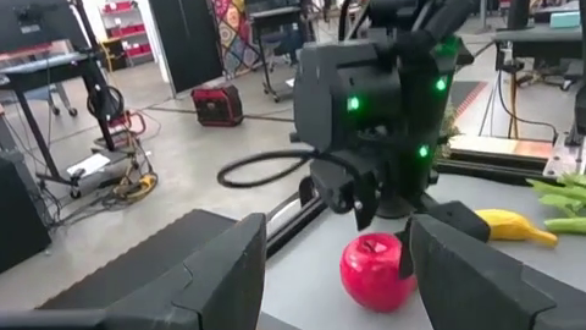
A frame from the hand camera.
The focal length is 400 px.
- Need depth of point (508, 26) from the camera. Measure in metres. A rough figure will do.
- 1.01 m
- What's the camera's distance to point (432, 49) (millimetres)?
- 283 mm
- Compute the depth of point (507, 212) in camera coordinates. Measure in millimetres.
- 500 mm
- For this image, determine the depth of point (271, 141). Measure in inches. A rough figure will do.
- 133 in
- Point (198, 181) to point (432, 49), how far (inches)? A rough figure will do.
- 107 in
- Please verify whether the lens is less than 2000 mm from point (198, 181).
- nope
